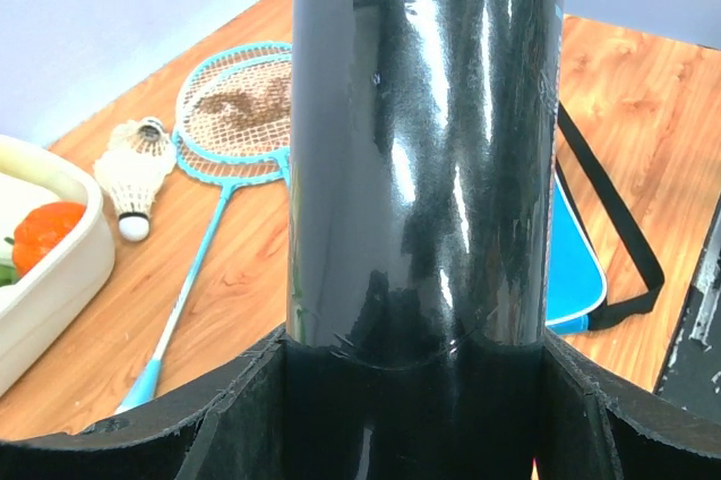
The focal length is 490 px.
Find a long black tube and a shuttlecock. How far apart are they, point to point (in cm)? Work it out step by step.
Long black tube: at (425, 74), depth: about 9.1 cm
Shuttlecock: at (135, 164), depth: about 48.3 cm
Difference in the image plane: about 29.3 cm
Depth difference = 48.3 - 9.1 = 39.2 cm
Total distance = sqrt(difference in the image plane^2 + depth difference^2) = sqrt(29.3^2 + 39.2^2) = 48.9 cm
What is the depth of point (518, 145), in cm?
9.9
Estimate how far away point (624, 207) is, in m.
0.485
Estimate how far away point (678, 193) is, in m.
0.494
